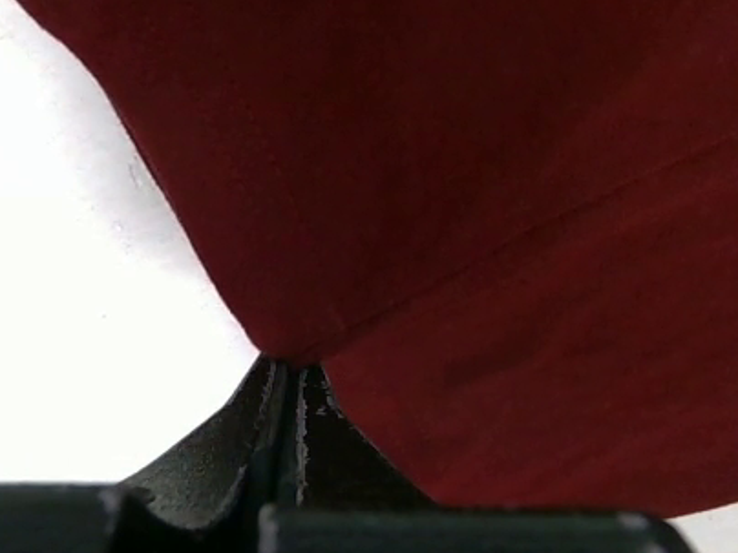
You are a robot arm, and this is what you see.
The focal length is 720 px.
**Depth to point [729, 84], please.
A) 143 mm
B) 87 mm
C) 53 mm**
A) 143 mm

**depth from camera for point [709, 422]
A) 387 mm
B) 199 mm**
B) 199 mm

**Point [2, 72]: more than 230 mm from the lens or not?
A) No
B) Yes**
A) No

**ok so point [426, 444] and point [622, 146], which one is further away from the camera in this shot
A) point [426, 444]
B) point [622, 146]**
A) point [426, 444]

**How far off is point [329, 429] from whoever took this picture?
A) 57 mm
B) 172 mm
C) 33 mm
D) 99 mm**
D) 99 mm

